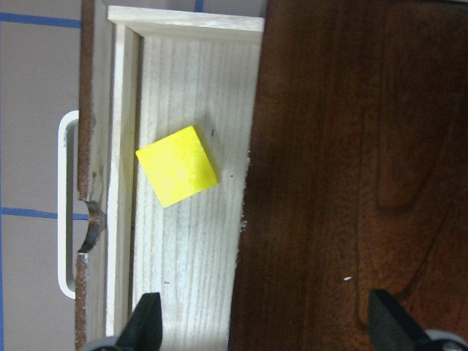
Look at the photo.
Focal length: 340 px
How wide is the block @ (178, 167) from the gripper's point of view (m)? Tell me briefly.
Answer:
To grasp the block @ (178, 167), the gripper must open about 0.055 metres.
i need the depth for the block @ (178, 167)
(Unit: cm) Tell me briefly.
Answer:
The camera is separated from the block @ (178, 167) by 29.5 centimetres.
